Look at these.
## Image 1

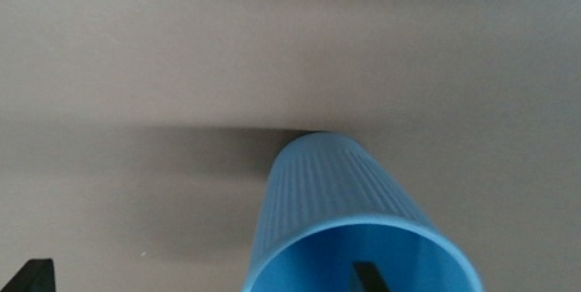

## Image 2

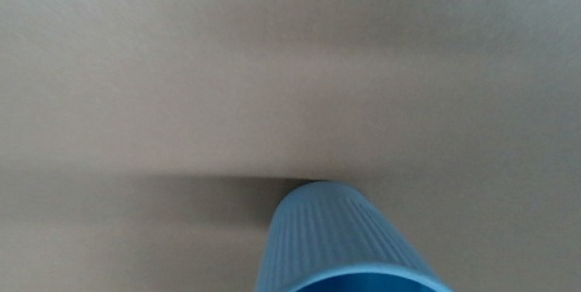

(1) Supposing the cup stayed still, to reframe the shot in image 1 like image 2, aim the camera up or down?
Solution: up
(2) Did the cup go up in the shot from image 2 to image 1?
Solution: yes
